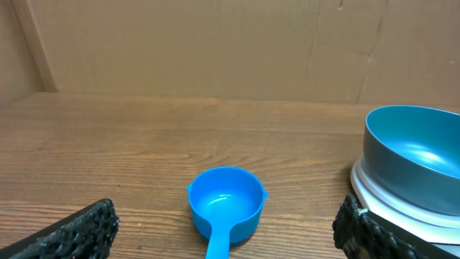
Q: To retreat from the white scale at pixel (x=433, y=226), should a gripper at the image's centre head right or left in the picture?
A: left
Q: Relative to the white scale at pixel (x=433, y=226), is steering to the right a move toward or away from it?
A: toward
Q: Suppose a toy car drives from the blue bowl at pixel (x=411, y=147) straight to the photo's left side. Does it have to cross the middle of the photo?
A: yes
